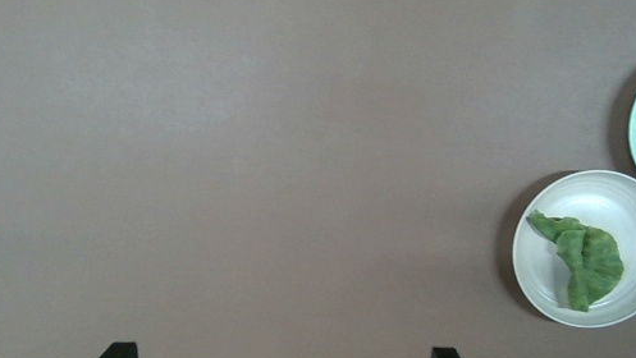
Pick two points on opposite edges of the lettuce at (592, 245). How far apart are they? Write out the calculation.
Actual size ≈ 6.6 cm
Endpoints: (562, 260), (612, 236)
Size in the image = √((612 - 562)² + (260 - 236)²) = 55 px
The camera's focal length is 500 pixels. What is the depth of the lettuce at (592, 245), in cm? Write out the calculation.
Depth = focal length · actual size / size in the image = 500 · 6.6 / 55 = 60.0 cm
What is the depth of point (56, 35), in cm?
62.1
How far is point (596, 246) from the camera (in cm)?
60.3
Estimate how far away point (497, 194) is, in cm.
62.8
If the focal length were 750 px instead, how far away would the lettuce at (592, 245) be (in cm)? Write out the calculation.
Depth = focal length · actual size / size in the image = 750 · 6.6 / 55 = 90.0 cm
